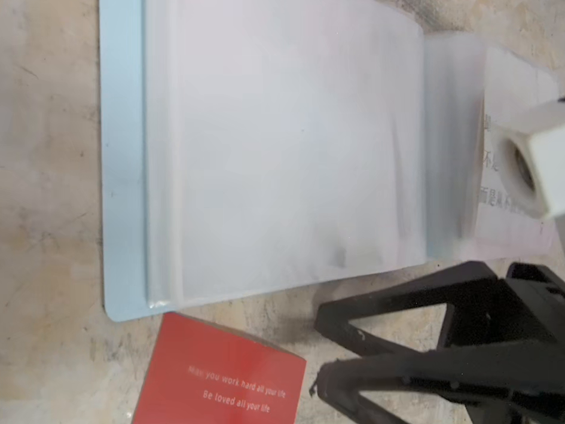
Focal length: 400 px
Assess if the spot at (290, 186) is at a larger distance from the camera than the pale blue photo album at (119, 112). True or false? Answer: true
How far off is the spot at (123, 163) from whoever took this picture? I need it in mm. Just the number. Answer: 135
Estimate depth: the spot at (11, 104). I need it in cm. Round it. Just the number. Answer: 11
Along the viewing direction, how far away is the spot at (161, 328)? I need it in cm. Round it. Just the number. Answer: 15
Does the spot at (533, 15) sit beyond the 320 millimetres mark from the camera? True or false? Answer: true
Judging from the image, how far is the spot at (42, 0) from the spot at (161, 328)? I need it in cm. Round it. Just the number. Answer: 11
